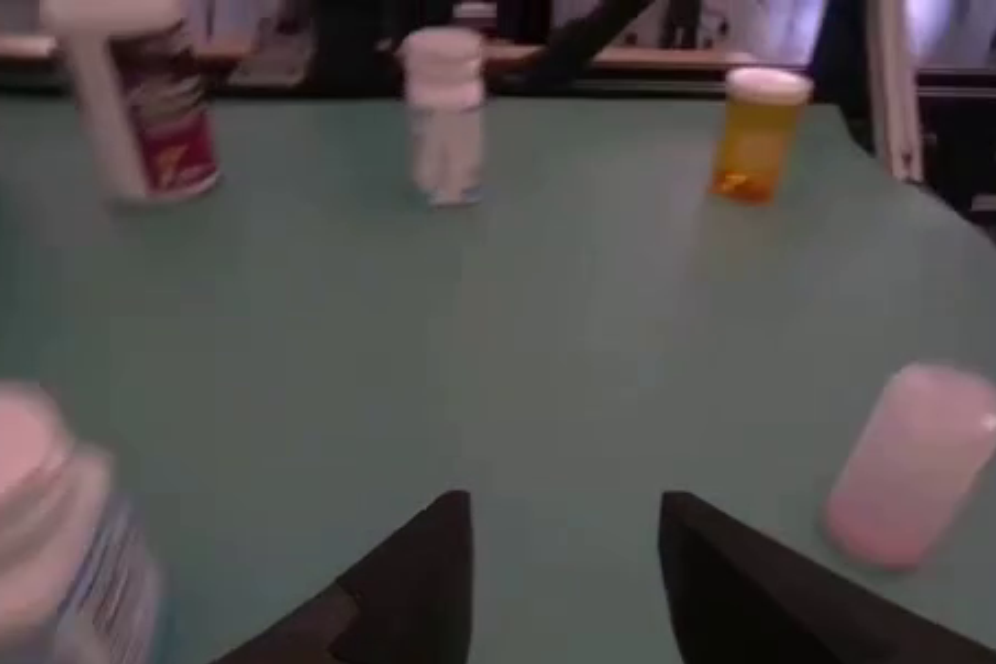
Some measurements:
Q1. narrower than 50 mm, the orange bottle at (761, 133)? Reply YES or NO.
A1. YES

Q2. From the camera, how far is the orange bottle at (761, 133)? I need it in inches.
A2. roughly 16 in

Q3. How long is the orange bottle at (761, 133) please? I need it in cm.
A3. roughly 7 cm

